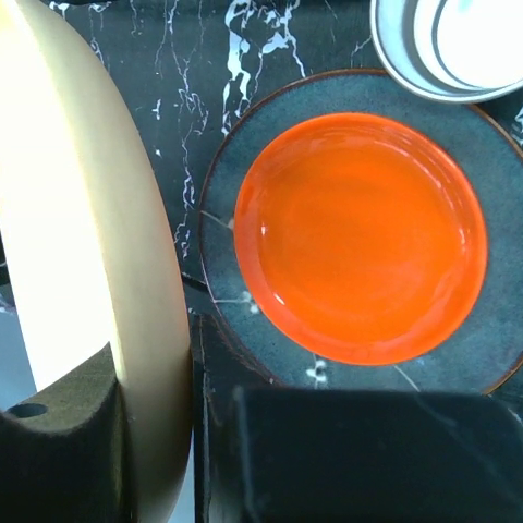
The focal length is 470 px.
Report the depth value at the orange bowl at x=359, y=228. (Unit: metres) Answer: 0.276 metres from the camera.
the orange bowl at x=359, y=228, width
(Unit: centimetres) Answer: Best guess: 14.7 centimetres.
